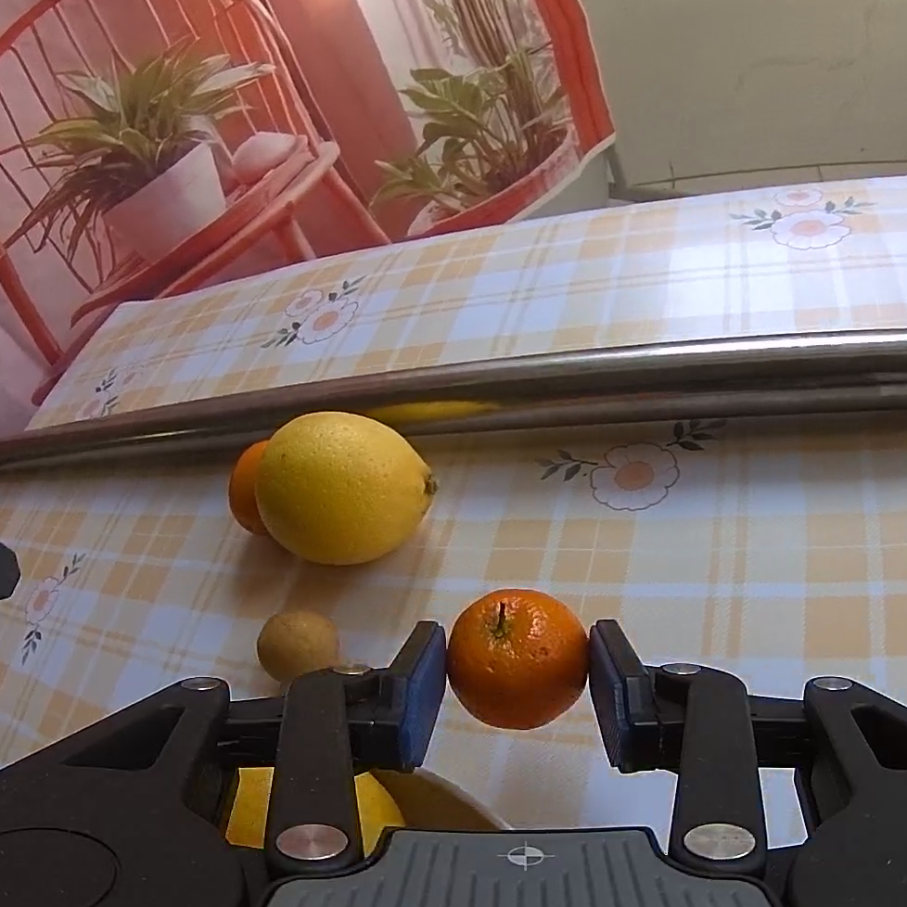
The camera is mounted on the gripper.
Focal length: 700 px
For the lemon at column 345, row 487, the width is 5.9 cm.
The photo places the lemon at column 345, row 487 at a depth of 22.2 cm.
Taking depth into account, the lemon at column 345, row 487 and the small tan round ball-like fruit at column 299, row 642 are 5.3 cm apart.
